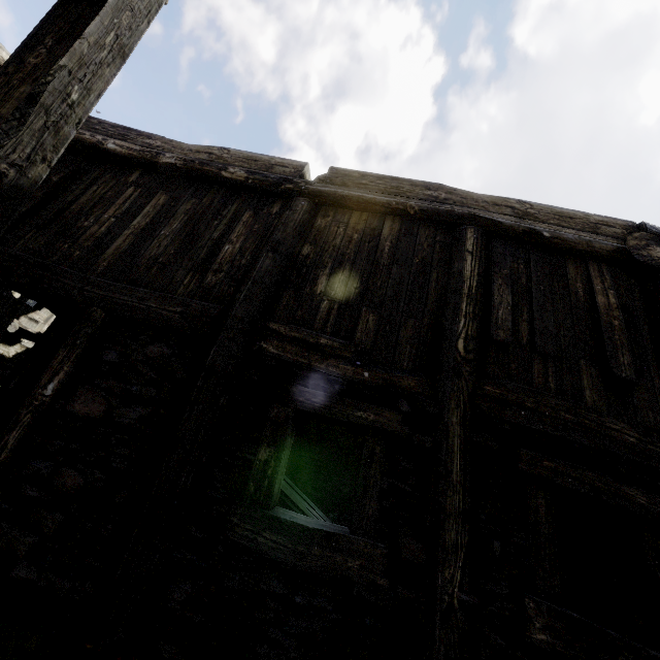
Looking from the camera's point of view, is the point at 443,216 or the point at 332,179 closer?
the point at 443,216

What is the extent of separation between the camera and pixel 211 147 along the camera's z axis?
17.6 feet

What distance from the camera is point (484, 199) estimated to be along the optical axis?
4.75 m

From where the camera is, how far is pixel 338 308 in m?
3.91

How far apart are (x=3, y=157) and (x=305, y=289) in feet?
8.93

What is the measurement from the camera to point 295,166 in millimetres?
5168

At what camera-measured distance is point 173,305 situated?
386cm

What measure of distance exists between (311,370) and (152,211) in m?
3.39

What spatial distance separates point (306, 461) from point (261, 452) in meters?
9.47

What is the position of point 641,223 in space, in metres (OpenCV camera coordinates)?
(4.14, -1.42, 4.38)

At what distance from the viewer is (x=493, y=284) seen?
399 centimetres

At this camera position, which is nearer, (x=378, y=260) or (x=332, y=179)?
(x=378, y=260)

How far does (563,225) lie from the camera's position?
4.47m

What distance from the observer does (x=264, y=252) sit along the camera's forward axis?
4.16m

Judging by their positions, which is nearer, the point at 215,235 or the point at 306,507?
the point at 215,235

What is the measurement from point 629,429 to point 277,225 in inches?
176

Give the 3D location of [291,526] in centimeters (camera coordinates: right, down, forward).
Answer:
(-33, 166, 278)

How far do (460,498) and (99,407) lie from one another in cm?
352

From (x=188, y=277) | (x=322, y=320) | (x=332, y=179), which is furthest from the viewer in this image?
(x=332, y=179)

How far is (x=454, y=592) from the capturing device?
253 cm

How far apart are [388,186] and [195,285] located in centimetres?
308

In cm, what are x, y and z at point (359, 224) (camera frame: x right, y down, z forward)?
(41, -147, 458)

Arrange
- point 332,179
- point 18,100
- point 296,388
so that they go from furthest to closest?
1. point 332,179
2. point 296,388
3. point 18,100
